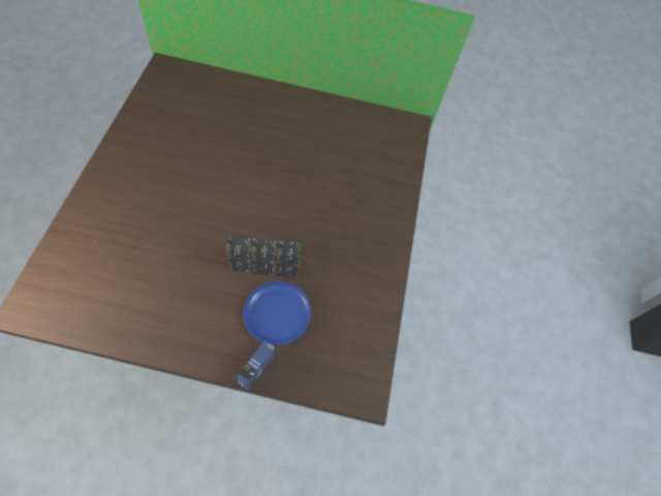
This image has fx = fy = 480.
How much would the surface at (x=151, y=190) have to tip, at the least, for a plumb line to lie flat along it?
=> 90°.
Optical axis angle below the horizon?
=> 60°.
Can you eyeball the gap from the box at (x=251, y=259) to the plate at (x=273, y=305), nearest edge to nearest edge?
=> 2.3 cm.
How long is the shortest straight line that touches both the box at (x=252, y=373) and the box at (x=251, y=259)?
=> 18.9 cm.
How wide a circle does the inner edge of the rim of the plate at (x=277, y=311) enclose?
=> 15.7 cm.
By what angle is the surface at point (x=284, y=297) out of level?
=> 1°.
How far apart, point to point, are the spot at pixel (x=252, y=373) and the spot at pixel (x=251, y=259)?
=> 26.8 cm.
